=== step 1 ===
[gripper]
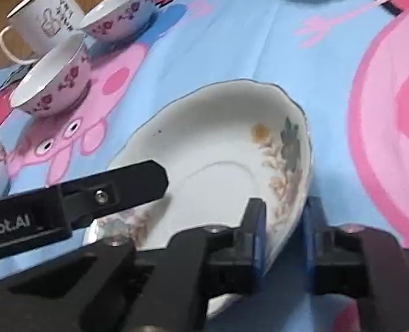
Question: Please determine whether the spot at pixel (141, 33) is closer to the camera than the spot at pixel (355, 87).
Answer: No.

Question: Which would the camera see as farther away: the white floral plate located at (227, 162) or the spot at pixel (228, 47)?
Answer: The spot at pixel (228, 47).

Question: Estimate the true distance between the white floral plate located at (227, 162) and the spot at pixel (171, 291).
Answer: Approx. 11.7 cm.

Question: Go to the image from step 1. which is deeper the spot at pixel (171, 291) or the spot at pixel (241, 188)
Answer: The spot at pixel (241, 188).

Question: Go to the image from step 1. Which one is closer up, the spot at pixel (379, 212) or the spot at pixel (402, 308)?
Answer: The spot at pixel (402, 308).

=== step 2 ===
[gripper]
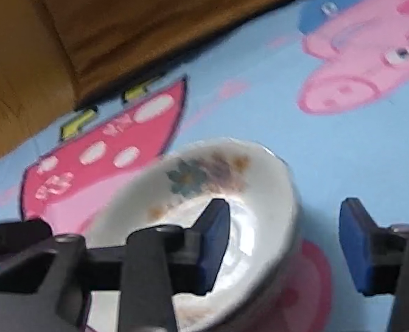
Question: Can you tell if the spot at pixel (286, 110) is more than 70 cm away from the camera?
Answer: No.

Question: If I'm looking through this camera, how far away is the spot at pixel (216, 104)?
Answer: Approx. 36.4 cm.

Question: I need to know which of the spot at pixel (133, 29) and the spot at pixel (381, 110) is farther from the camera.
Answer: The spot at pixel (133, 29).

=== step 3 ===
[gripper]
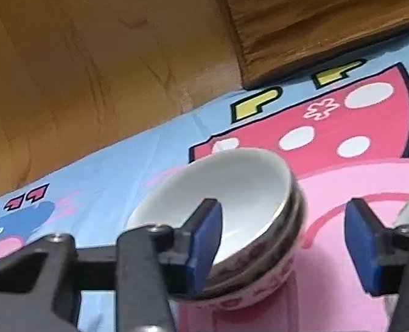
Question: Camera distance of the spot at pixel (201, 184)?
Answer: Approx. 22.4 cm.

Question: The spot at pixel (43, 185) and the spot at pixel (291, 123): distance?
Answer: Approx. 32.5 cm.

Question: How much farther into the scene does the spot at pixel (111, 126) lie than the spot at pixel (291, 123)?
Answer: Approx. 21.1 cm.

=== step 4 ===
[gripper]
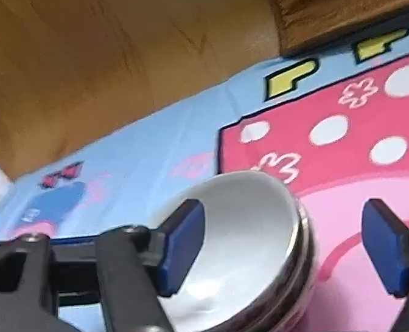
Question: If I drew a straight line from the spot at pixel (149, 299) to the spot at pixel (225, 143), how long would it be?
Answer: Approx. 30.6 cm.

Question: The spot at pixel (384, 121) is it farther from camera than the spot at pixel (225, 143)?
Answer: No.

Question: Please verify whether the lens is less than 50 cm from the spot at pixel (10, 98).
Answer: No.

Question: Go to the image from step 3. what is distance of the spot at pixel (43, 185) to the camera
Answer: Approx. 53.9 cm.

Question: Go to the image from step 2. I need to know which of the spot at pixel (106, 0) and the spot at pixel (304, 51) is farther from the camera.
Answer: The spot at pixel (106, 0).

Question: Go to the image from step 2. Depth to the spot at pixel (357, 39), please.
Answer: Approx. 33.0 cm.

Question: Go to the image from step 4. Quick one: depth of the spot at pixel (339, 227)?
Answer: Approx. 23.8 cm.

